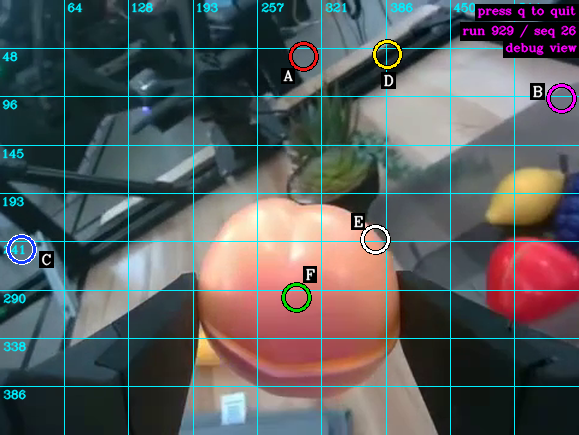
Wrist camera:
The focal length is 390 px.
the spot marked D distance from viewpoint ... 64 centimeters.
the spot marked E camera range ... 10 centimeters.
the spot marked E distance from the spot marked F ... 3 centimeters.
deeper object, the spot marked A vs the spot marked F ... The spot marked A.
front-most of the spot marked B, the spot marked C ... The spot marked B.
